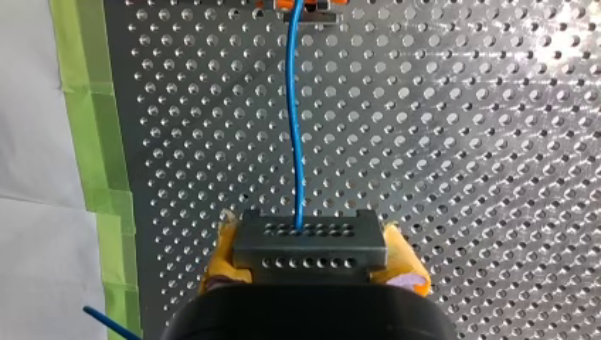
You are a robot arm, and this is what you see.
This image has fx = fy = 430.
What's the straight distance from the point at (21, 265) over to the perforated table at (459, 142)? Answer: Straight line: 477 millimetres.
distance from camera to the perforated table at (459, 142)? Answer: I'd say 355 millimetres.
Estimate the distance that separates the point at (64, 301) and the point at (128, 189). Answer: About 173 millimetres, straight-line.
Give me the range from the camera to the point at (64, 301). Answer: It's roughly 482 millimetres from the lens.
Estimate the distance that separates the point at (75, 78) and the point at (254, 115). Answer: Just about 167 millimetres.
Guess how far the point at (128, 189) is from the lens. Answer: 417 millimetres.
